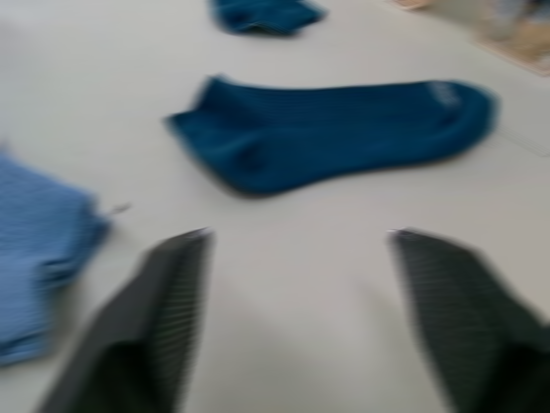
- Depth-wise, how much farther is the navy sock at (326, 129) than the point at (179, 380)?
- 13.2cm
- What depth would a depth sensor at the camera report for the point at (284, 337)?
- 11.3cm
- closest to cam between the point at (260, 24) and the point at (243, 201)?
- The point at (243, 201)
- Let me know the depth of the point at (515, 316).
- 6.0cm
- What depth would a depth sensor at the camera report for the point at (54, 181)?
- 14.6cm
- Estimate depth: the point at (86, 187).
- 15.6cm
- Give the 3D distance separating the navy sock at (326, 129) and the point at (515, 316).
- 16.0cm
